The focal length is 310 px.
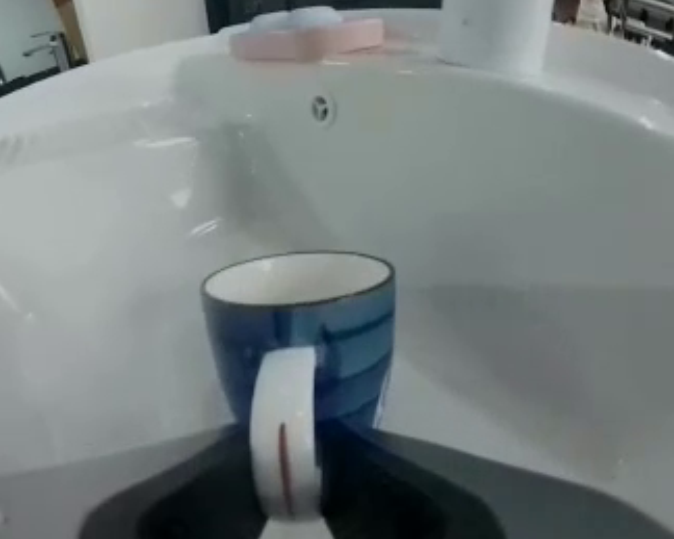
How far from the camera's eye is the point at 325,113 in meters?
0.20

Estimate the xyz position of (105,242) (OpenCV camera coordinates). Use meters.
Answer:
(-0.178, -0.021, 0.204)

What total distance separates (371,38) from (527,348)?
0.23m

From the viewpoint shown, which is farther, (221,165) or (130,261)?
(221,165)

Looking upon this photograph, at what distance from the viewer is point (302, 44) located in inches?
7.43

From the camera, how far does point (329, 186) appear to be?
222mm

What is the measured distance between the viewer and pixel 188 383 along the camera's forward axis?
16.3 centimetres

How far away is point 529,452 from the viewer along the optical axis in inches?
5.65

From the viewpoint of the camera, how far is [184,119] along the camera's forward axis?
0.28 m

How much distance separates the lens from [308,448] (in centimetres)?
8.7

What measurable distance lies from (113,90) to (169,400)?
1.295 ft

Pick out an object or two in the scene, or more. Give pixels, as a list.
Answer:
- blue ceramic cup [338,352]

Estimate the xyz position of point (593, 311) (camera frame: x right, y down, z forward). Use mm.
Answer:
(116, 18, 123)

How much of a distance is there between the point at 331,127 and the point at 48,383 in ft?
0.83

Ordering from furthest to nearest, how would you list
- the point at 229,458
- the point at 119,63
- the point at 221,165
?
the point at 119,63 → the point at 221,165 → the point at 229,458

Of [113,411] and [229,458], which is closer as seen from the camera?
[229,458]

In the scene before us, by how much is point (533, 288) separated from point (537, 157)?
0.06m

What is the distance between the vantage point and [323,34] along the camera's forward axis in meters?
0.18
